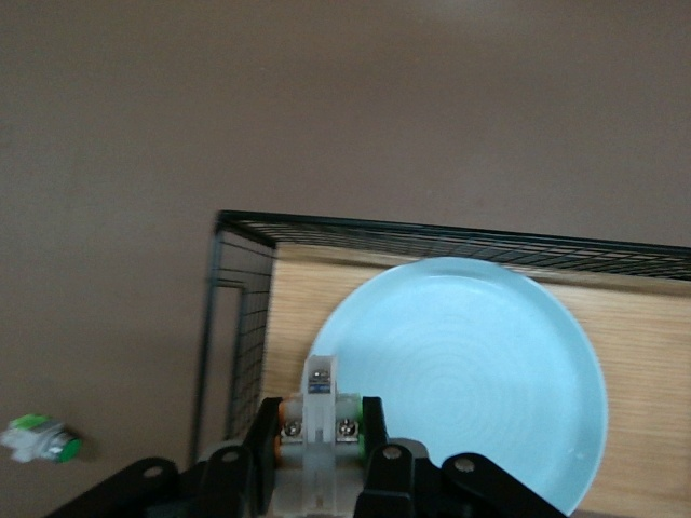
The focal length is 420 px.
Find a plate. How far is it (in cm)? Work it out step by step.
Location: (478, 364)
Edge pixels: (343, 302), (605, 433)
Apparent size = sqrt((605 - 343)**2 + (433 - 302)**2) = 293 px
Physical size ~ 18.6 cm
Depth = focal length * physical size / apparent size = 420 * 18.6 / 293 = 26.7 cm
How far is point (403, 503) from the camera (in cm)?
8.9
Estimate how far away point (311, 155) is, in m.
0.45
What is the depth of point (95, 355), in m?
0.46
